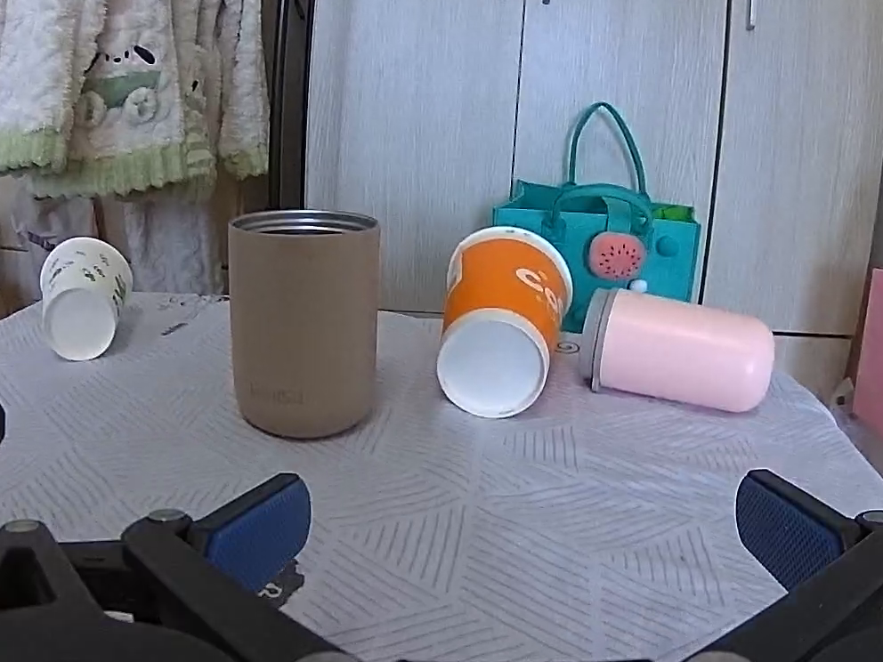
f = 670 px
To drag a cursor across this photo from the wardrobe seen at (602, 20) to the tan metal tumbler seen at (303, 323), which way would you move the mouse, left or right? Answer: left
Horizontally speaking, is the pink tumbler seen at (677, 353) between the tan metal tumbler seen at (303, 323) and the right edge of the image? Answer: yes
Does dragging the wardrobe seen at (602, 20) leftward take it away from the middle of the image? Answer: no
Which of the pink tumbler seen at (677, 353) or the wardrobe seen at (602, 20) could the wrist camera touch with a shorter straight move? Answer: the pink tumbler
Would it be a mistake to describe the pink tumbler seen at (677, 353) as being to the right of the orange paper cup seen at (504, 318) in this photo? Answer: no
